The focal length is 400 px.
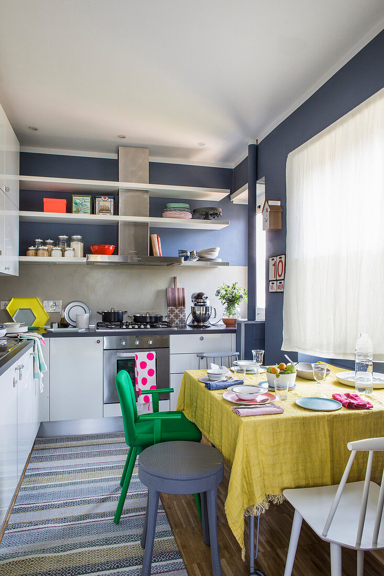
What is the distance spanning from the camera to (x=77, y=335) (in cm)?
355

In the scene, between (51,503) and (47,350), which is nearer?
(51,503)

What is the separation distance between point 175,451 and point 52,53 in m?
2.46

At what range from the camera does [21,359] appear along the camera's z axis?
2.53 meters

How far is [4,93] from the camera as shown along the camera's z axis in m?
2.96

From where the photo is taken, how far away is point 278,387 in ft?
6.16

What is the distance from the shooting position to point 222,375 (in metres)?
2.21

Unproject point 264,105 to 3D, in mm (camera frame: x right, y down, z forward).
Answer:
(578, -1460, 3164)

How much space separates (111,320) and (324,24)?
292 cm

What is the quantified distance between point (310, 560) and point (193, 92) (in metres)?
2.99

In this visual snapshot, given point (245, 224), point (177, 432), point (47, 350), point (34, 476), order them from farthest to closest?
point (245, 224) > point (47, 350) > point (34, 476) > point (177, 432)

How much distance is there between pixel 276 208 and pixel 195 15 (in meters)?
1.58

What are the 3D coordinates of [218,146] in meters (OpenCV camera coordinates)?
(0.27, -1.44, 4.03)

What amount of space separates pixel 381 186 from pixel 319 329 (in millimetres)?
1018

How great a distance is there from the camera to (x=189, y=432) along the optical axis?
7.68 ft

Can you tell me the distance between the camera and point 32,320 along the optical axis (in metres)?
3.94

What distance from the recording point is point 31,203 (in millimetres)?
4066

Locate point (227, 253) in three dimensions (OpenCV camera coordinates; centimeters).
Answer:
(42, -41, 463)

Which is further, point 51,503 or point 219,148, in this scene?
point 219,148

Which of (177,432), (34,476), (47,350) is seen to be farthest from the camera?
(47,350)

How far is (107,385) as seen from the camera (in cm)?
363

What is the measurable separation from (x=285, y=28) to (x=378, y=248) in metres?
1.35

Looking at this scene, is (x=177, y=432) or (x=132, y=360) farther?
(x=132, y=360)
